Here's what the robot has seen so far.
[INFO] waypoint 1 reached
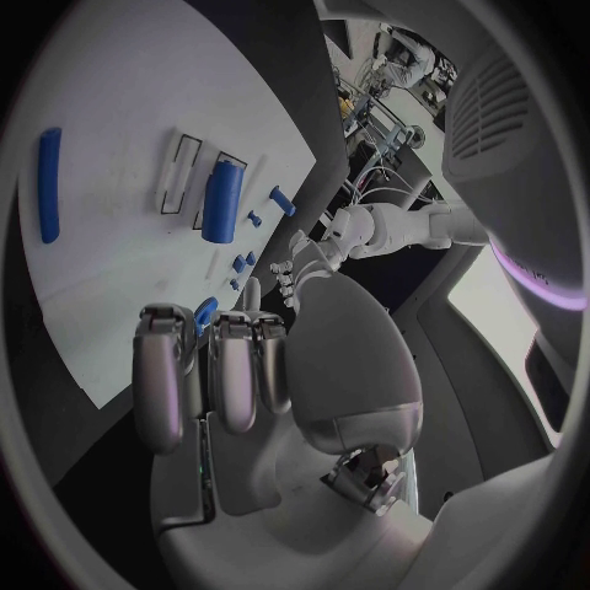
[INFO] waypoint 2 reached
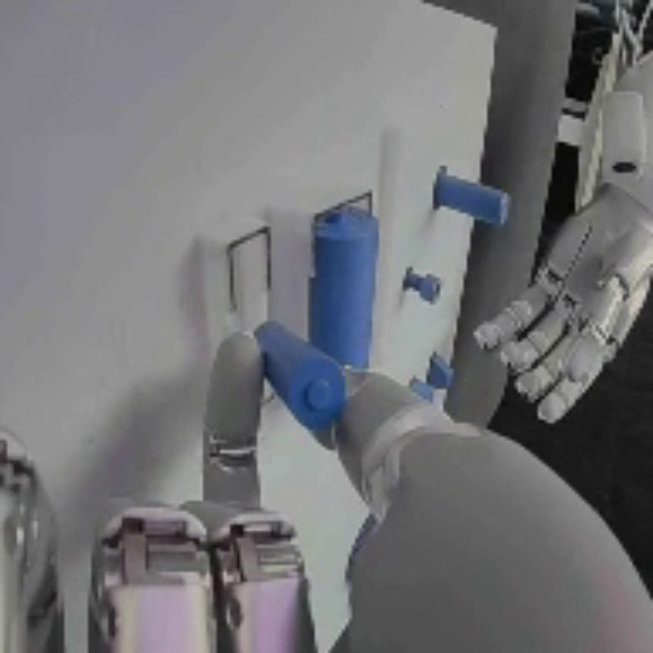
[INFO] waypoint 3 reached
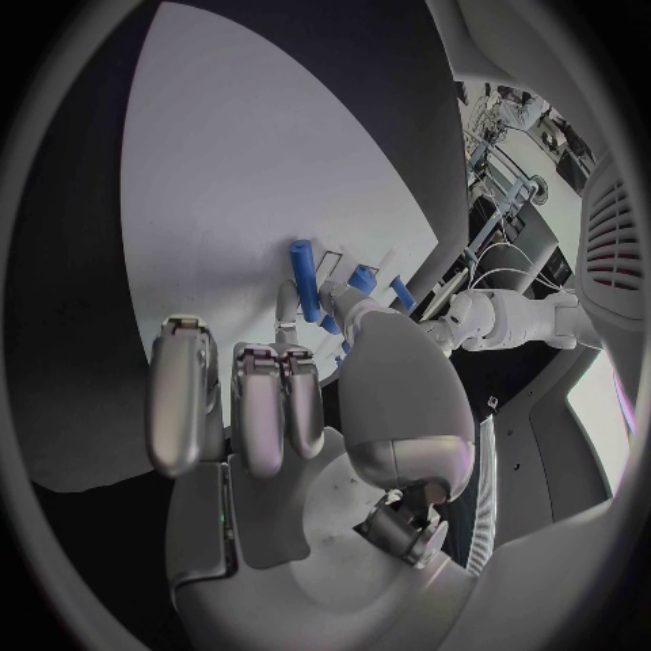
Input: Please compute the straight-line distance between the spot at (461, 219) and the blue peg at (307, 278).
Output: 0.383 metres
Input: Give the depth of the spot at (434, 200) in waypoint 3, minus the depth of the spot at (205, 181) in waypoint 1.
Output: 0.064 metres
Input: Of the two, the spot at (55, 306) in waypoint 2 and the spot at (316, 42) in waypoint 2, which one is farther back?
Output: the spot at (316, 42) in waypoint 2
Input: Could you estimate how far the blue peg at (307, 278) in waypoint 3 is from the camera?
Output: 0.120 metres
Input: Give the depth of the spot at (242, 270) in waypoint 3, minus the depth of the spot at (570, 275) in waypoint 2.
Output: -0.241 metres
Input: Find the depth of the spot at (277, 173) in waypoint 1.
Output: 0.223 metres
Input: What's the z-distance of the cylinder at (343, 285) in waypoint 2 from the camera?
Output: 0.167 metres
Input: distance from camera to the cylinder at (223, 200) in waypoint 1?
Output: 0.129 metres
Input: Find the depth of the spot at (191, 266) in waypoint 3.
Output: 0.081 metres
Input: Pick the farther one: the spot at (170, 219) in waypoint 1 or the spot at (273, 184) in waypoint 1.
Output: the spot at (273, 184) in waypoint 1
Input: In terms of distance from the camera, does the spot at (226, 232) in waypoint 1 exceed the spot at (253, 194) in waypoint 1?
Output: no
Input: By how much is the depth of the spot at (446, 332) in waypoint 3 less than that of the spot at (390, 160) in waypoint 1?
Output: 0.800 metres
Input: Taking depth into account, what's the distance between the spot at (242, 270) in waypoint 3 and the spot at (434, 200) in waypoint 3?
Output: 0.229 metres
